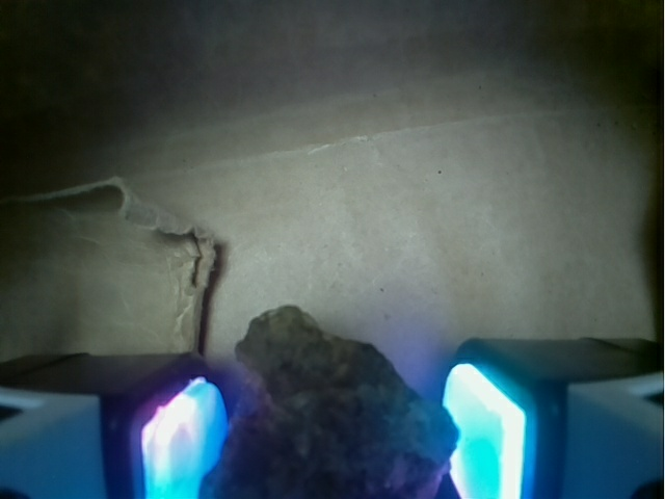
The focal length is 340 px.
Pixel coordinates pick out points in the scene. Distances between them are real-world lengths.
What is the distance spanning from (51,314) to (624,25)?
0.505ft

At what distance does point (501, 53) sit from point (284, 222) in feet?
0.217

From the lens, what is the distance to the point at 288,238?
0.075m

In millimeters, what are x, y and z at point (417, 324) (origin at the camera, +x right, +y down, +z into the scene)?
(21, 15, 72)

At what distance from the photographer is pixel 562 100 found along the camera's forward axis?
80mm

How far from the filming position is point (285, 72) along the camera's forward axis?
0.075 metres

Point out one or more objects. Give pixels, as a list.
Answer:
- rock (324, 391)

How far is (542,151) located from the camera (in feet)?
0.255

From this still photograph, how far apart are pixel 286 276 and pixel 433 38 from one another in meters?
0.063

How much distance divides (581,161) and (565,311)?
3.6 cm

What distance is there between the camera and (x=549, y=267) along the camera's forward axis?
74mm

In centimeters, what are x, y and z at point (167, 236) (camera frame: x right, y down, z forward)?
(-3.1, -0.4, 7.1)

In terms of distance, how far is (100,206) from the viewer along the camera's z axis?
7.3 cm

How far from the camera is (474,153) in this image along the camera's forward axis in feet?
0.255

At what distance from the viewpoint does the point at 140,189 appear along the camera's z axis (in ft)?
0.251
